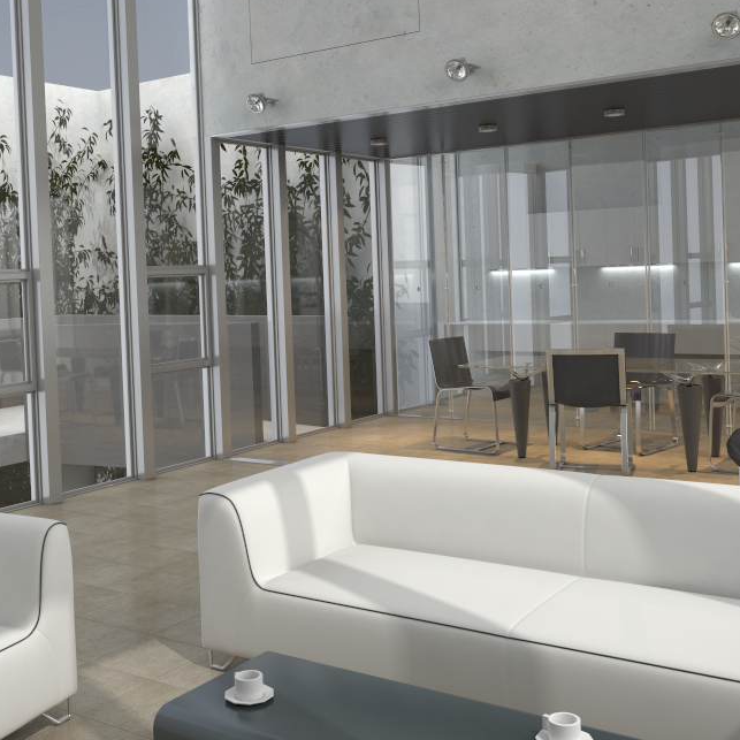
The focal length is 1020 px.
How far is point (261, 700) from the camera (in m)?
2.733
